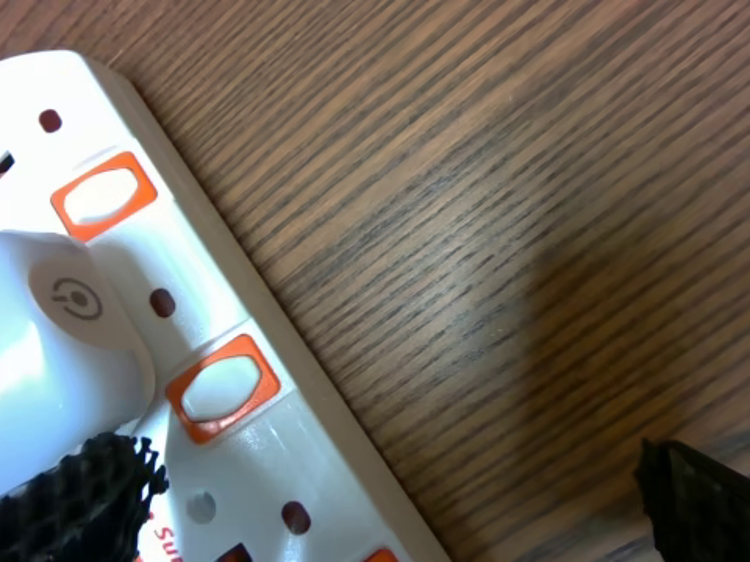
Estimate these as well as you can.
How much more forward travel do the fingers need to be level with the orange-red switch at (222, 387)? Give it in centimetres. ~1.8 cm
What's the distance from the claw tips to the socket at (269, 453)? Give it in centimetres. ~3.1 cm
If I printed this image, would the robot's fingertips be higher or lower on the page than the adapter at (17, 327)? Lower
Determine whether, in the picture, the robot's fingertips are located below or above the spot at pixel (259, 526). Above
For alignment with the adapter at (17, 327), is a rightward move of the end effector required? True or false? False
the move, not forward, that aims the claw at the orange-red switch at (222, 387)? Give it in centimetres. 3.9 cm to the left; 0.4 cm up
